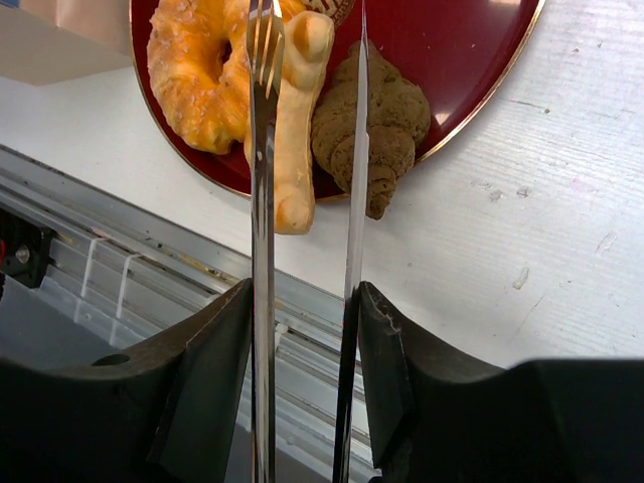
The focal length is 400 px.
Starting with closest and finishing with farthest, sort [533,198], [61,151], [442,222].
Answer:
[533,198]
[442,222]
[61,151]

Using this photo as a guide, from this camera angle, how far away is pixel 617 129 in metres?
0.214

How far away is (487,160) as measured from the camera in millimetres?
241

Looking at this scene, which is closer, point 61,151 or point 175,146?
point 175,146

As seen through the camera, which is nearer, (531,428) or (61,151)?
(531,428)

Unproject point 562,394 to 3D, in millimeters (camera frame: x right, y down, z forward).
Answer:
(19, 12, 32)

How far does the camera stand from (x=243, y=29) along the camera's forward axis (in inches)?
9.87

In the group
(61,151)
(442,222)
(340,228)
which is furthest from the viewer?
(61,151)

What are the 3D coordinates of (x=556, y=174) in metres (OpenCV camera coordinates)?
(0.136, -0.042, 0.227)

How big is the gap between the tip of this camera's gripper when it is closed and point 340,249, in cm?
13.7

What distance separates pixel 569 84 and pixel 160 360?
0.253 metres

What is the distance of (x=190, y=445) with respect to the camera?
0.077 meters

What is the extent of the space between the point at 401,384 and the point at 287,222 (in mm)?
154

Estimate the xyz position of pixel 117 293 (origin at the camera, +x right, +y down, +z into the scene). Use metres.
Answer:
(-0.199, 0.045, 0.380)

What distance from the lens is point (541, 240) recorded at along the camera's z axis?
23.2 centimetres

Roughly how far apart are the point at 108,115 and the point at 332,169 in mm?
268

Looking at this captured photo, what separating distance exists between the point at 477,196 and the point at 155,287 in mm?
287

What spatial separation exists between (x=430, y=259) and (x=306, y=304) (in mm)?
101

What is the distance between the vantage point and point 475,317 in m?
0.250

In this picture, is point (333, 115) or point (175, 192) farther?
point (175, 192)

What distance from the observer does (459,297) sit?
0.831ft

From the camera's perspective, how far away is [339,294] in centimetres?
28.8

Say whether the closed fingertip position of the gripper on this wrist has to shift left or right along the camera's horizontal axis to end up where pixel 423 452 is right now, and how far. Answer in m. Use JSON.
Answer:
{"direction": "right", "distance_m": 0.022}

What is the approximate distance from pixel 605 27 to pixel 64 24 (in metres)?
0.350

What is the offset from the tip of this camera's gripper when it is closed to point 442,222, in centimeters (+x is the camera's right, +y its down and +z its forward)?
(8.4, -3.2, 10.5)

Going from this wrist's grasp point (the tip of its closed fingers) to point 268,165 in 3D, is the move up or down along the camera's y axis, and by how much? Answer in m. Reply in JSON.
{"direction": "up", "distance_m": 0.043}

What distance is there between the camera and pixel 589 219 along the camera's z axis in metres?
0.222
